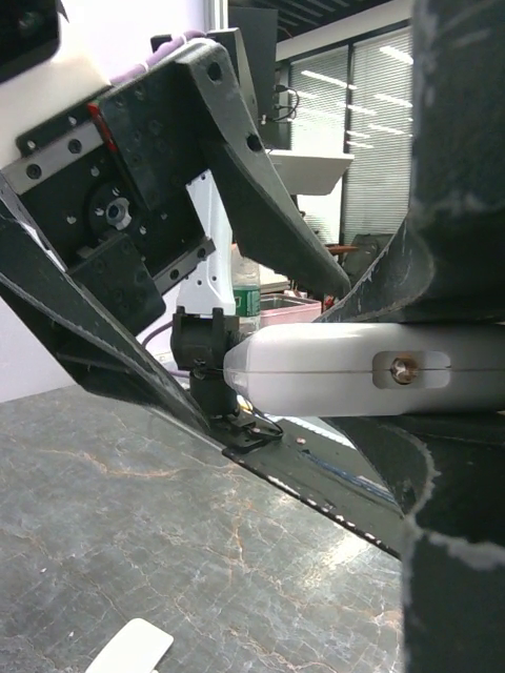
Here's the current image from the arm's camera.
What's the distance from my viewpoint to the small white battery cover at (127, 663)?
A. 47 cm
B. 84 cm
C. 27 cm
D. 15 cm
C
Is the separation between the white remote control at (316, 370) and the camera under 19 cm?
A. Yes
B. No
A
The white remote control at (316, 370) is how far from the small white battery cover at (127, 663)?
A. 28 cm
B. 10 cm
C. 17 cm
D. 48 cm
A
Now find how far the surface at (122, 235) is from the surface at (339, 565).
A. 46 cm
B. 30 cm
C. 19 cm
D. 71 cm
B
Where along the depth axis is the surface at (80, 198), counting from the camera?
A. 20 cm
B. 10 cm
A
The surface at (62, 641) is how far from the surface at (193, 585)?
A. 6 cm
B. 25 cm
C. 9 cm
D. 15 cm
C
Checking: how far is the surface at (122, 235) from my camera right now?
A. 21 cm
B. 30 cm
A
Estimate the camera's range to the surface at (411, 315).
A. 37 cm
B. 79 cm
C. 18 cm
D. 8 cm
D
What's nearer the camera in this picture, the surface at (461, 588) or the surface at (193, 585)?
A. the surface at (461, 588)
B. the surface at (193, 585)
A
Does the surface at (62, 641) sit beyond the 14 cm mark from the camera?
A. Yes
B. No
A
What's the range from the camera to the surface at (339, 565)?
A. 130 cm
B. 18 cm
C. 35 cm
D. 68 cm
C
